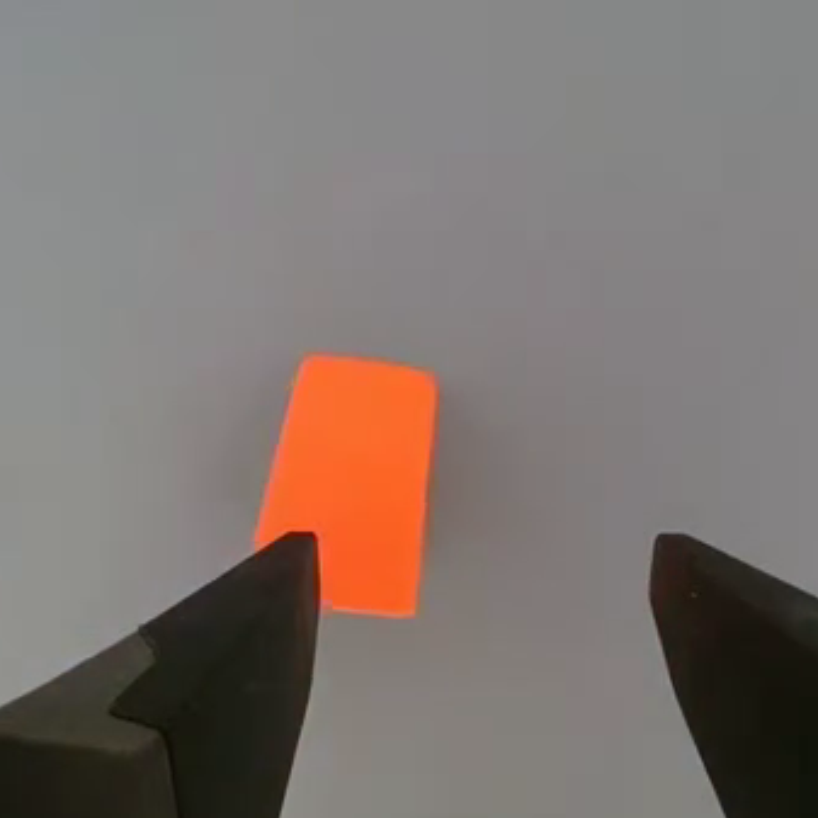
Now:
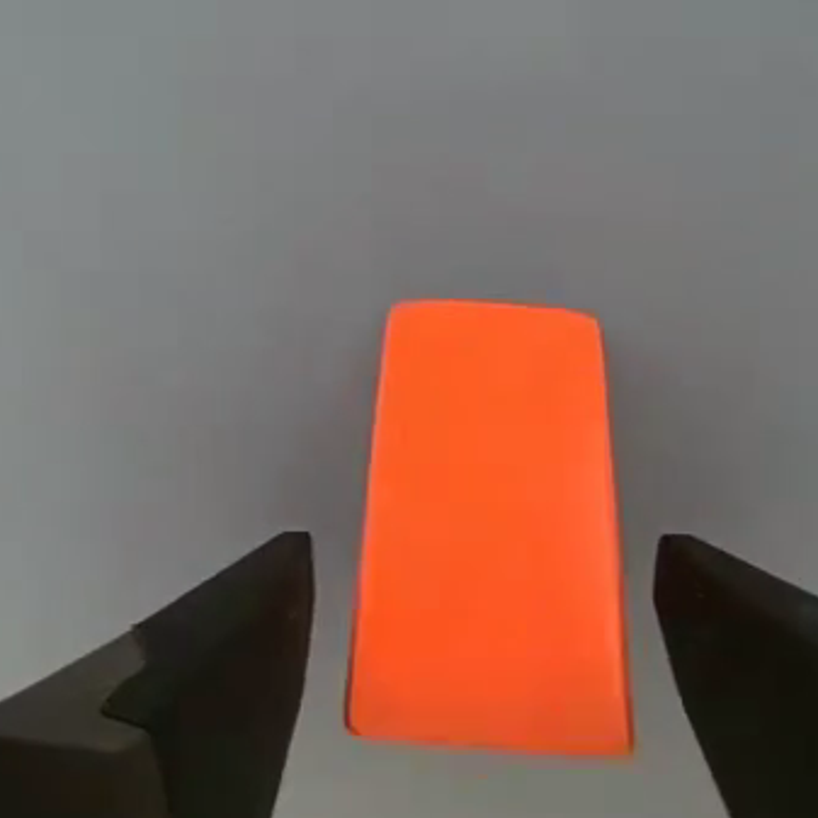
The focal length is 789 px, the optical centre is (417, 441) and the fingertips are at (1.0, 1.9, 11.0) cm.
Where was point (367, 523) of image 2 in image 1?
[260, 528]
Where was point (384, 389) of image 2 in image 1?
[288, 422]
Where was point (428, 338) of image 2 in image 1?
[324, 384]
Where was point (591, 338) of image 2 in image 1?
[429, 390]
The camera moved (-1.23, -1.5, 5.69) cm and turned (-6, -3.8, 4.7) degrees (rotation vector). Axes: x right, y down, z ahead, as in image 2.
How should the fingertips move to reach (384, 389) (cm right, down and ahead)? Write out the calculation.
Match in image 1: (288, 422)
Lens distortion: small
With the camera's turn undone = (288, 422) rotated by (6, 3.8, -4.7) degrees = (336, 348)
Parallax in x = 336 - 384 = -48 px
Pixels from centre = 336 - 417 = -81 px
Depth = (focal length × move right - pixels from centre × move ahead) / parallax = (789 × (-1.23) - (-81) × 5.69) / (-48) = (-970.47 - (-460.89)) / (-48) = -509.58 / (-48) = 10.6 cm
Right of the camera = (x - centre x) × depth / focal length = (384 - 417) × 10.6 / 789 = -0.4 cm
Down from the camera = (y - centre y) × depth / focal length = (389 - 441) × 10.6 / 789 = -0.7 cm
Offset = (right, down, depth) - fingertips = (-0.4, -0.7, 10.6) - (1.0, 1.9, 11.0) = (-1.4, -2.6, -0.4) cm
Between the fingers? no
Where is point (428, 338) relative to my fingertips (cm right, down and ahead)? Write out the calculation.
Match in image 1: (324, 384)
Lens distortion: small
With the camera's turn undone = (324, 384) rotated by (6, 3.8, -4.7) degrees = (368, 306)
Parallax in x = 368 - 428 = -60 px
Pixels from centre = 368 - 417 = -49 px
Depth = (focal length × move right - pixels from centre × move ahead) / parallax = (789 × (-1.23) - (-49) × 5.69) / (-60) = (-970.47 - (-278.81)) / (-60) = -691.66 / (-60) = 11.5 cm
Right of the camera = (x - centre x) × depth / focal length = (428 - 417) × 11.5 / 789 = 0.2 cm
Down from the camera = (y - centre y) × depth / focal length = (338 - 441) × 11.5 / 789 = -1.5 cm
Offset = (right, down, depth) - fingertips = (0.2, -1.5, 11.5) - (1.0, 1.9, 11.0) = (-0.8, -3.4, 0.5) cm
Between the fingers? no
